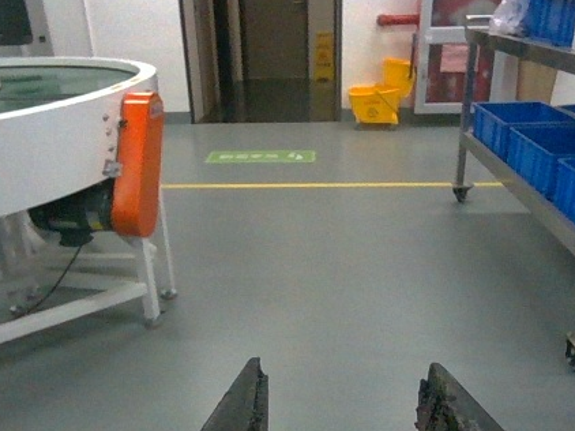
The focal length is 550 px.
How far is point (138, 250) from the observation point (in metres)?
1.839

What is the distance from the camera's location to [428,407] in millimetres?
90

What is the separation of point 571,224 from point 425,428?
186.8 centimetres

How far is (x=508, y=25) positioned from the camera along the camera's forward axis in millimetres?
2407

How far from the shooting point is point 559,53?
1805mm

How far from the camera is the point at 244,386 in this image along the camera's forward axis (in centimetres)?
8.4

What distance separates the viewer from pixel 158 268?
216.3 cm

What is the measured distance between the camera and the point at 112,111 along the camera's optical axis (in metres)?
1.596

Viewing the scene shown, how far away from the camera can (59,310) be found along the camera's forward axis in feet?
5.763

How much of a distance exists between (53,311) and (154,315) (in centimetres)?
33.8

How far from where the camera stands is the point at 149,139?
5.402ft

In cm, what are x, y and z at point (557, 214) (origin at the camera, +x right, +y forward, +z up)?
(90.2, 181.7, 0.1)

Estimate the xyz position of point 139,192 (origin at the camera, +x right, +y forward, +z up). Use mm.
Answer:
(-434, 1614, 63)

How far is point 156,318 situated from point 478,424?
76.67 inches

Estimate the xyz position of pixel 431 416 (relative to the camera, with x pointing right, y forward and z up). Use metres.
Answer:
(0.024, 0.088, -0.033)
